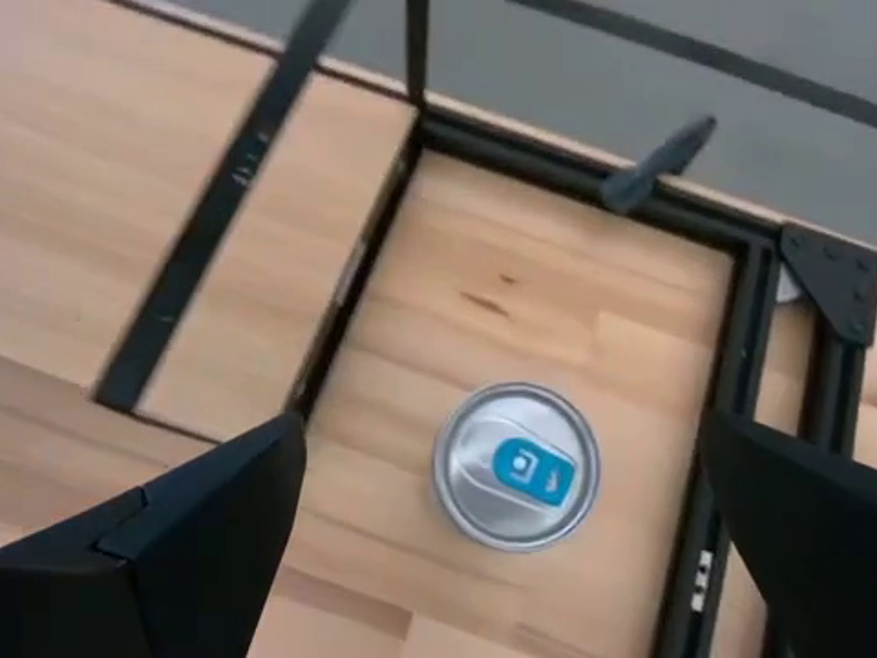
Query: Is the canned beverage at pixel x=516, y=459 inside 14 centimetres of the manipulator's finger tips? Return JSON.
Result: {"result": false}
